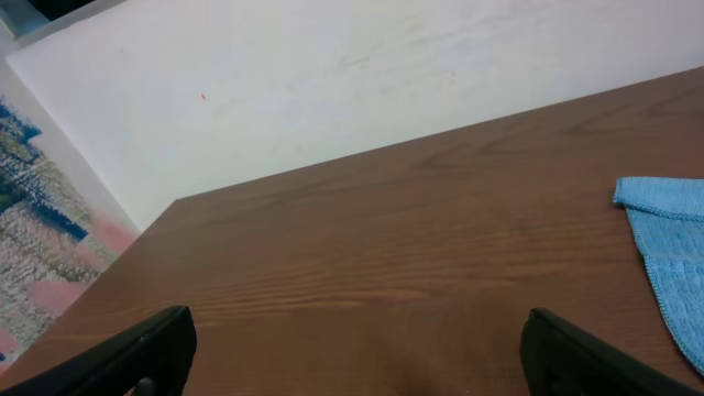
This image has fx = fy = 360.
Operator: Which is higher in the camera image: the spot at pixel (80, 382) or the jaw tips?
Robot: the jaw tips
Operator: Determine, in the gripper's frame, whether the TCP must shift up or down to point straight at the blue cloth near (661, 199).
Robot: down
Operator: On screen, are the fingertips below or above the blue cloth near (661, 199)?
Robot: below
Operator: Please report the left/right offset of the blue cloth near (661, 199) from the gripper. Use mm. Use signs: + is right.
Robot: +271
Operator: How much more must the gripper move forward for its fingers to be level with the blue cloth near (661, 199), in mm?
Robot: 210
